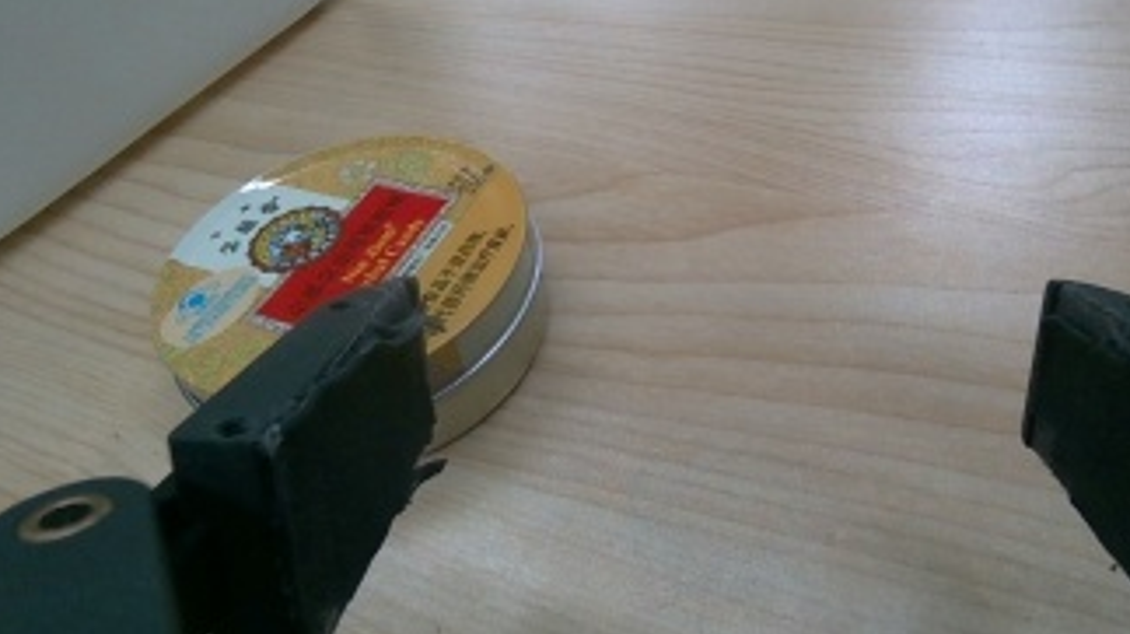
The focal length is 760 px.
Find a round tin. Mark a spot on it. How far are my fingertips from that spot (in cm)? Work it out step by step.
Where the fingertips would meet: at (727, 320), depth ≈ 11.2 cm
Round tin: at (386, 208), depth ≈ 14.8 cm
Ahead = object depth - fingertip depth = 14.8 - 11.2 = 3.6 cm
Right of the fingertips ≈ -6.3 cm
Down from the fingertips ≈ -2.0 cm
Distance = √(ahead² + right² + down²) = √(3.6² + (-6.3)² + (-2.0)²) = 7.5 cm
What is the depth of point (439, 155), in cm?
15.8
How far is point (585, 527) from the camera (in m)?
0.123
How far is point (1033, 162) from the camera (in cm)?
17.5
